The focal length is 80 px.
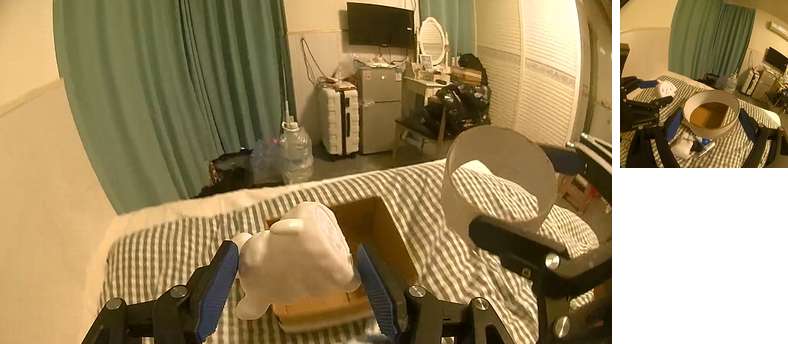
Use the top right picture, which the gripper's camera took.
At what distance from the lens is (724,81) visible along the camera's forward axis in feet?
6.324

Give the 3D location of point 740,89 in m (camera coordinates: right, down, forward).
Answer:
(0.997, 0.151, 2.037)

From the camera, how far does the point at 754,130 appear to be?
0.056 meters

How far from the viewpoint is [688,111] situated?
0.405ft

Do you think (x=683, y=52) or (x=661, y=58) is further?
(x=683, y=52)

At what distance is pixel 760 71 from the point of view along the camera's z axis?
1.583 m

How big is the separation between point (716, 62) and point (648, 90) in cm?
212.0

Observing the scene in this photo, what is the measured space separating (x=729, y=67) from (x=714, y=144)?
2.174 metres

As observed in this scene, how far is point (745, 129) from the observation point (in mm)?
72

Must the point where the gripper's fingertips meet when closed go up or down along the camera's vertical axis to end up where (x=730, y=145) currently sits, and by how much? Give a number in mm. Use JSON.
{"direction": "down", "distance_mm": 242}

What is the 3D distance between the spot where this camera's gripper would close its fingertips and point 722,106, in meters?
0.333

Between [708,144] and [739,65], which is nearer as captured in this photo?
[708,144]

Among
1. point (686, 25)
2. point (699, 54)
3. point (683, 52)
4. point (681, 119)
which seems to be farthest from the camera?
point (699, 54)

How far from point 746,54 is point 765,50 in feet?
1.857

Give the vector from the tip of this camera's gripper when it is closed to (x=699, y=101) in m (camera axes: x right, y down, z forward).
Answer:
(-0.021, -0.010, 0.013)

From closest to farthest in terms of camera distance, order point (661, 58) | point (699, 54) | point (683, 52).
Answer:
point (661, 58), point (683, 52), point (699, 54)

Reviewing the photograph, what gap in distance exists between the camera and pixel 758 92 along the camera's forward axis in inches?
64.86

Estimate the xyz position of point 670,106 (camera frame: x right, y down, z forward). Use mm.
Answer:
(-223, 141, 469)

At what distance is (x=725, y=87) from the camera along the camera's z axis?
5.971ft

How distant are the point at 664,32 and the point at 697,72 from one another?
4.116 feet

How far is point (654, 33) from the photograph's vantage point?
21.41 inches

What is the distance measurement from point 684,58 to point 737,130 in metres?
1.250

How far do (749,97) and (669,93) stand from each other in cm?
208.2

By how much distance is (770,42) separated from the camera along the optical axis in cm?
132.4

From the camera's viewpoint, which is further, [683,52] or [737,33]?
[737,33]

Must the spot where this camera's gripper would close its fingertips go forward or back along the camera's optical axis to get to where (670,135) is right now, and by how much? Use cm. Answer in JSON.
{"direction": "back", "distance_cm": 6.4}

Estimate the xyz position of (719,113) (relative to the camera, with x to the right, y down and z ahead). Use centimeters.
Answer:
(9.4, 18.8, 47.4)
